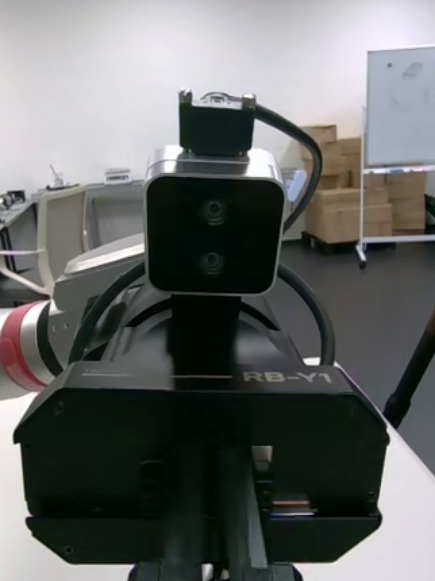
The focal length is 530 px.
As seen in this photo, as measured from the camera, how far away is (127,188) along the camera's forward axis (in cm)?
498.1

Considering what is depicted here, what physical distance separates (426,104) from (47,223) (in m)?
3.382

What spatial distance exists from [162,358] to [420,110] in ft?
16.291

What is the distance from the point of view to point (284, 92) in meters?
5.139

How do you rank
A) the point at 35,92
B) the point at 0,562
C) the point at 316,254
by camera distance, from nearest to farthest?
the point at 0,562, the point at 35,92, the point at 316,254

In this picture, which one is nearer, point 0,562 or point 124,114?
point 0,562

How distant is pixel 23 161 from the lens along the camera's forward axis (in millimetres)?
4964

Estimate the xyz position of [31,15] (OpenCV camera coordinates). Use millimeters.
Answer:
(-1623, -2399, 4762)

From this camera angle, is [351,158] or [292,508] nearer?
[292,508]

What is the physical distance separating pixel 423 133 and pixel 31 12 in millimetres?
3557

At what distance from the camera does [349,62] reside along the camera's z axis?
515.6 centimetres

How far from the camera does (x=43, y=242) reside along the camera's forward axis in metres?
2.841

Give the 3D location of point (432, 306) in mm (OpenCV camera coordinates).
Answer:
(1547, 115, 3792)

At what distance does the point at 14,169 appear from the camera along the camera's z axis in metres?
4.967

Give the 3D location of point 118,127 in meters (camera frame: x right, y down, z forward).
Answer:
(-0.918, -1.501, 5.009)

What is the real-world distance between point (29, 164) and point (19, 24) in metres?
1.177

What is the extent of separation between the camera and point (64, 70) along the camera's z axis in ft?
15.984

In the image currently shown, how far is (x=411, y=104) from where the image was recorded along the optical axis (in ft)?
14.937

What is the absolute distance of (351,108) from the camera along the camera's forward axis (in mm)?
5233

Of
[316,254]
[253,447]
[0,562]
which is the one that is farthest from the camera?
[316,254]

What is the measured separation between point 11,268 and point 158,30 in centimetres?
297.7

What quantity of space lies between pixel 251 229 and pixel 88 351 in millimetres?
146

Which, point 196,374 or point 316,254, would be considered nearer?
point 196,374
